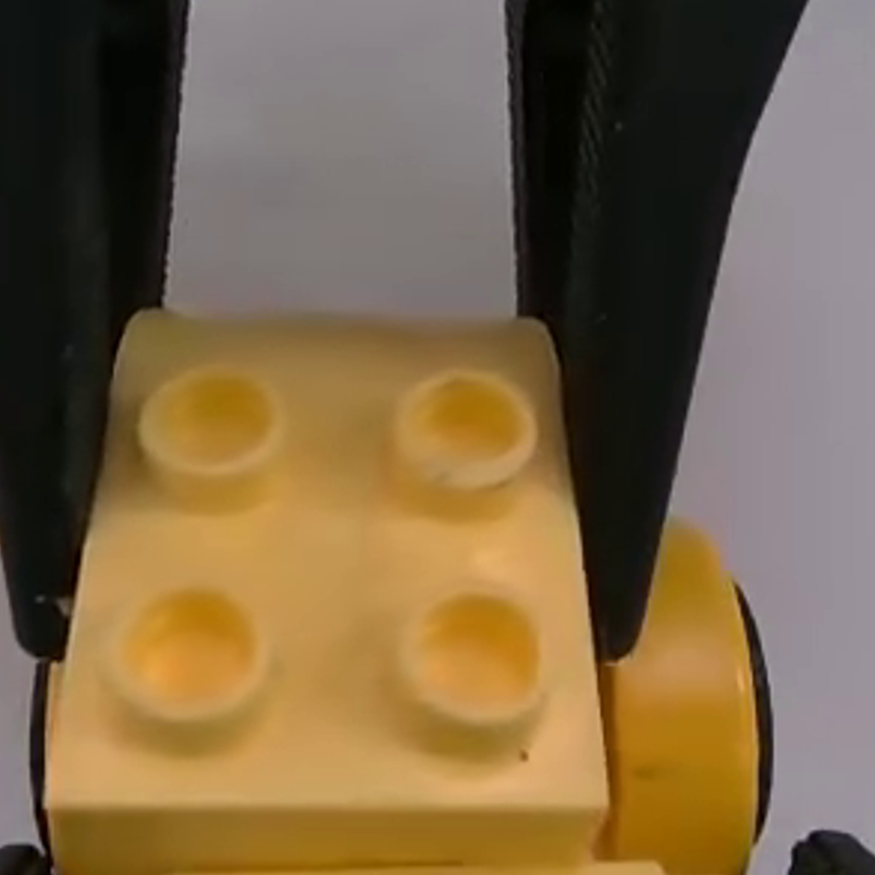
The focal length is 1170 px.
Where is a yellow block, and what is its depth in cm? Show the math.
Pixel: (685, 760)
Opposite edges: (679, 523), (685, 873)
Span in pixels = sqrt((685 - 679)**2 + (873 - 523)**2) = 350 px
Physical span ~ 2.7 cm
Distance from the camera = focal length * physical span / span in pixels = 1170 * 2.7 / 350 = 9.0 cm
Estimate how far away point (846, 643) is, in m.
0.13
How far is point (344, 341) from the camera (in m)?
0.09
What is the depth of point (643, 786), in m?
0.09
